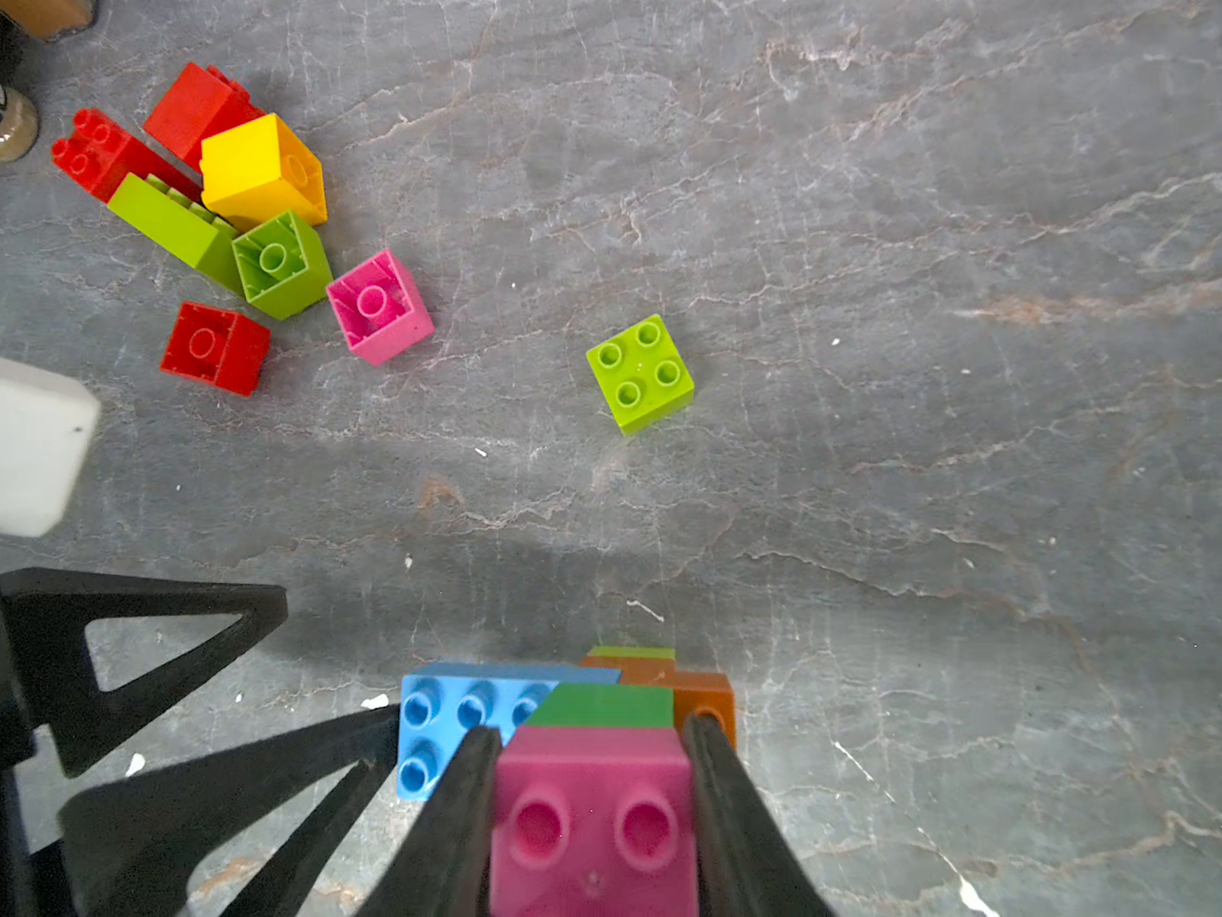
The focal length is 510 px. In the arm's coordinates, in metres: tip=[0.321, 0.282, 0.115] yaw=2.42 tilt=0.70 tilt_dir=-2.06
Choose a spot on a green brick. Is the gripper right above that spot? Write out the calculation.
Green brick: pixel (642, 377)
Where the gripper would land: (596, 743)
Gap right in the image ≈ 0.003 m
Gap up in the image ≈ 0.099 m
Image right, in the arm's axes = (cos(yaw), sin(yaw)) = (cos(2.42), sin(2.42)) = (-0.751, 0.661)
Image up, in the arm's axes = (-sin(yaw), cos(yaw)) = (-0.661, -0.751)
Move = gap right × image right + gap up × image up = 0.003 × (-0.751, 0.661) + 0.099 × (-0.661, -0.751) = (-0.068, -0.072) m
Goal = tip + move = (0.321, 0.282) + (-0.068, -0.072) = (0.253, 0.210) m
Distance to move = √((-0.068)² + (-0.072)²) = 0.099 m
Lined up (within 0.02 m)? 0.099 ≥ 0.02, so no
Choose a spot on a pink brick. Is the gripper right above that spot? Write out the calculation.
Pink brick: pixel (378, 303)
Where the gripper would land: (596, 743)
Gap right in the image ≈ -0.112 m
Gap up in the image ≈ 0.138 m
Image right, in the arm's axes = (cos(yaw), sin(yaw)) = (cos(2.42), sin(2.42)) = (-0.751, 0.661)
Image up, in the arm's axes = (-sin(yaw), cos(yaw)) = (-0.661, -0.751)
Move = gap right × image right + gap up × image up = -0.112 × (-0.751, 0.661) + 0.138 × (-0.661, -0.751) = (-0.007, -0.178) m
Goal = tip + move = (0.321, 0.282) + (-0.007, -0.178) = (0.314, 0.104) m
Distance to move = √((-0.007)² + (-0.178)²) = 0.178 m
Lined up (within 0.02 m)? 0.178 ≥ 0.02, so no
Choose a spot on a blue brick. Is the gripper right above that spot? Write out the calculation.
Blue brick: pixel (454, 695)
Where the gripper would land: (596, 743)
Gap right in the image ≈ -0.048 m
Gap up in the image ≈ -0.003 m
Image right, in the arm's axes = (cos(yaw), sin(yaw)) = (cos(2.42), sin(2.42)) = (-0.751, 0.661)
Image up, in the arm's axes = (-sin(yaw), cos(yaw)) = (-0.661, -0.751)
Move = gap right × image right + gap up × image up = -0.048 × (-0.751, 0.661) + (-0.003) × (-0.661, -0.751) = (0.038, -0.029) m
Goal = tip + move = (0.321, 0.282) + (0.038, -0.029) = (0.359, 0.253) m
Distance to move = √(0.038² + (-0.029)²) = 0.048 m
Lined up (within 0.02 m)? 0.048 ≥ 0.02, so no
